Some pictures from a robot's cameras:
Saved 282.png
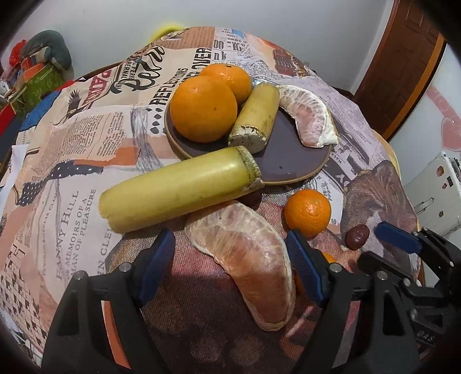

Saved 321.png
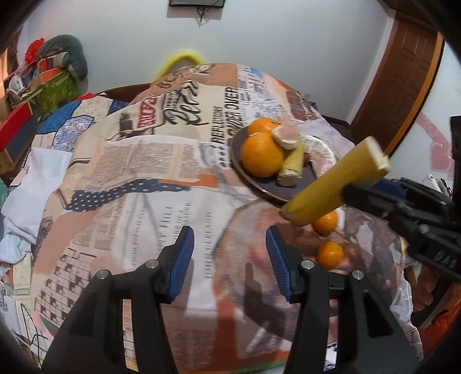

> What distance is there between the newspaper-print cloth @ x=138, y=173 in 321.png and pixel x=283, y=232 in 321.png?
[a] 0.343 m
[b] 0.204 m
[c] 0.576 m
[b] 0.204 m
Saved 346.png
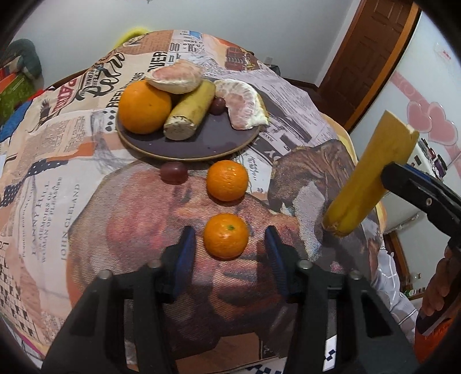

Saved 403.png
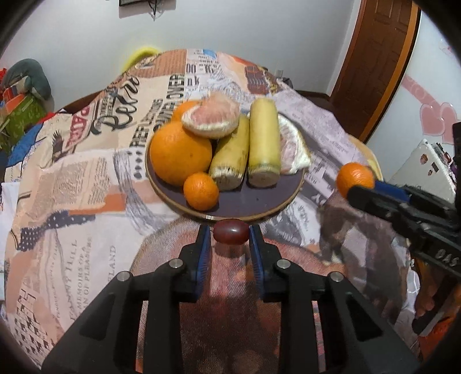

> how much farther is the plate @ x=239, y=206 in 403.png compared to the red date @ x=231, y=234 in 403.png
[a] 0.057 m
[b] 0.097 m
[a] 0.057 m
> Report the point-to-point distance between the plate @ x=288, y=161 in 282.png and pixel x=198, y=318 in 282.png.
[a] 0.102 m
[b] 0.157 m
[b] 0.157 m
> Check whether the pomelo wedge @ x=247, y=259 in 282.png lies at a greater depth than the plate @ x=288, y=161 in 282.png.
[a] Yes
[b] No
[b] No
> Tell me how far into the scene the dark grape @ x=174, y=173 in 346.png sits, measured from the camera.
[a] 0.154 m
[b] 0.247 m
[a] 0.154 m
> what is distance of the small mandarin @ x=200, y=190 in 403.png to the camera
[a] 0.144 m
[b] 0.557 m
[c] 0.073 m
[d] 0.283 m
[a] 0.144 m
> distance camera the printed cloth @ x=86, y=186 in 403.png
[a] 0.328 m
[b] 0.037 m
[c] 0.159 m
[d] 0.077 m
[c] 0.159 m
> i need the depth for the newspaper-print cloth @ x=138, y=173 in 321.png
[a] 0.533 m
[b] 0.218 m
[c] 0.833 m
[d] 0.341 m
[b] 0.218 m
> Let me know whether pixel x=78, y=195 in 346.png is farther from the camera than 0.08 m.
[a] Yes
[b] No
[a] Yes
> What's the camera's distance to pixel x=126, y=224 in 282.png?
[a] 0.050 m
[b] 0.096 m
[b] 0.096 m
